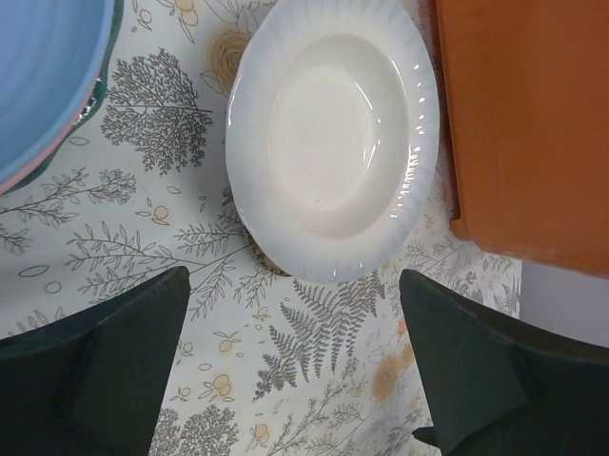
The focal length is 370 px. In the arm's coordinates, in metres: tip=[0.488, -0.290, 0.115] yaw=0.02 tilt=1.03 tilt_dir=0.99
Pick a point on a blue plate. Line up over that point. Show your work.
Blue plate: pixel (38, 76)
Where the gripper would land: (186, 251)
Gap right in the image: about -0.074 m
Gap up in the image: about 0.075 m
Image right, in the arm's axes = (cos(yaw), sin(yaw)) = (cos(0.02), sin(0.02)) = (1.000, 0.020)
Image up, in the arm's axes = (-sin(yaw), cos(yaw)) = (-0.020, 1.000)
Move = gap right * image right + gap up * image up = -0.074 * (1.000, 0.020) + 0.075 * (-0.020, 1.000) = (-0.075, 0.074) m
Goal = tip + move = (0.488, -0.290) + (-0.075, 0.074) = (0.413, -0.216) m
Length of the move = sqrt((-0.075)^2 + 0.074^2) = 0.105 m
Lined up before the move (within 0.02 m)? 0.105 >= 0.02, so no
